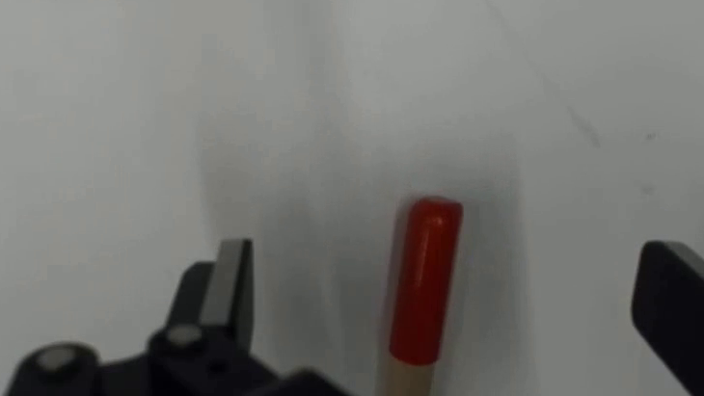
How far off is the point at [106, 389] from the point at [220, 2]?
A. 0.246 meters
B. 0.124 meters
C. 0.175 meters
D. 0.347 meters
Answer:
B
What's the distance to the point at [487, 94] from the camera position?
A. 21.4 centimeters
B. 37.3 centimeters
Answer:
A
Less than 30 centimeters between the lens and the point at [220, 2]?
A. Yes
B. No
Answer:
A
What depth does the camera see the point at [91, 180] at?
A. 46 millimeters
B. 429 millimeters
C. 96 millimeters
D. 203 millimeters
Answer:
D
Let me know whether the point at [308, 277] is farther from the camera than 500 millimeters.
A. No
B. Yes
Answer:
A
